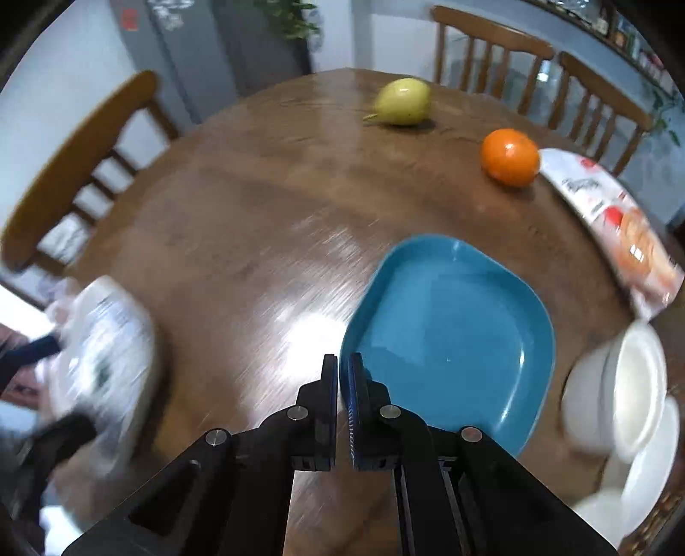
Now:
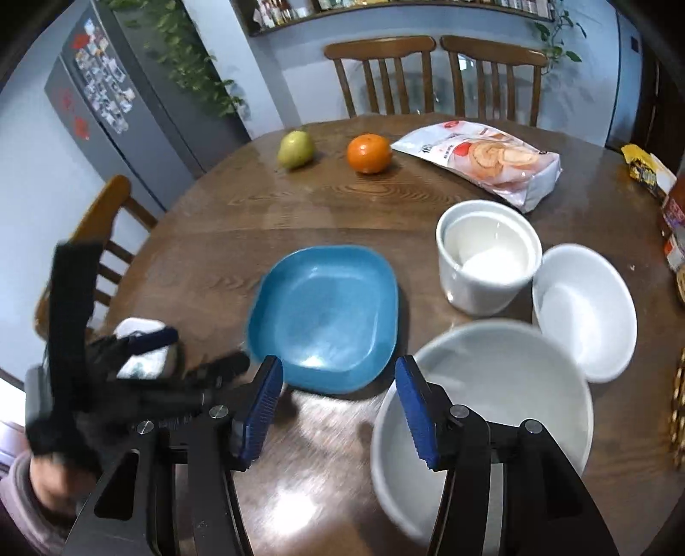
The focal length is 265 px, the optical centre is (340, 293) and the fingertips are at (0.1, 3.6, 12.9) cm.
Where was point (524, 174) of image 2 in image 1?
[662, 290]
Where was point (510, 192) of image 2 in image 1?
[642, 301]
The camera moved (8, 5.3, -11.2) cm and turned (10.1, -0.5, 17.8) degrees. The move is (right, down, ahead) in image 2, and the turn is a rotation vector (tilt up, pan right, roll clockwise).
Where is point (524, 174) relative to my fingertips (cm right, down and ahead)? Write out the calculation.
In image 1: (662, 290)
Lens distortion: too large to triangulate
Estimated depth ~ 20.5 cm
Right of the camera ~ 19.1 cm
Down from the camera ~ -12.3 cm
From the fingertips = (right, down, depth) - fingertips = (19.1, -12.3, 20.5) - (0.1, 3.6, 12.9) = (19.0, -15.9, 7.6) cm
Between the fingers? no
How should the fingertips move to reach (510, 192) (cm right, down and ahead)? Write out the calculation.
In image 1: (642, 301)
Lens distortion: too large to triangulate
Estimated depth ~ 22.5 cm
Right of the camera ~ 18.1 cm
Down from the camera ~ -10.8 cm
From the fingertips = (right, down, depth) - fingertips = (18.1, -10.8, 22.5) - (0.1, 3.6, 12.9) = (18.0, -14.4, 9.6) cm
Between the fingers? no
